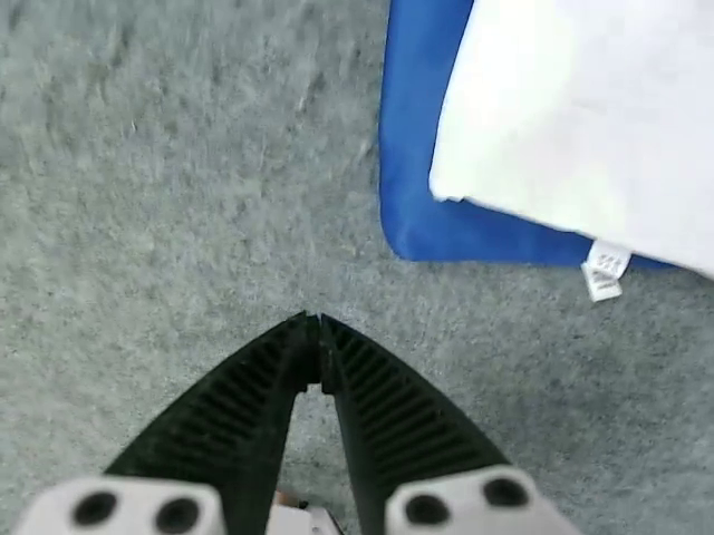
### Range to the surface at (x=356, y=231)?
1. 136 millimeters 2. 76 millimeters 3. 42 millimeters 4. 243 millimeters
4. 243 millimeters

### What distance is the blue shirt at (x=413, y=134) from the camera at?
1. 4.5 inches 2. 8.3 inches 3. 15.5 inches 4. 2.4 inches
2. 8.3 inches

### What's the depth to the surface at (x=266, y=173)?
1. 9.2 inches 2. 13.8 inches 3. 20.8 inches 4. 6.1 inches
1. 9.2 inches

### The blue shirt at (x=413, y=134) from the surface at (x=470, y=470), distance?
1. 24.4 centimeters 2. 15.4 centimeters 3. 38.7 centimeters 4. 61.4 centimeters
2. 15.4 centimeters

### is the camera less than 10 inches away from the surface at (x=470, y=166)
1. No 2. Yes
2. Yes

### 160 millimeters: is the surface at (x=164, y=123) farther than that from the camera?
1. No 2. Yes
2. Yes

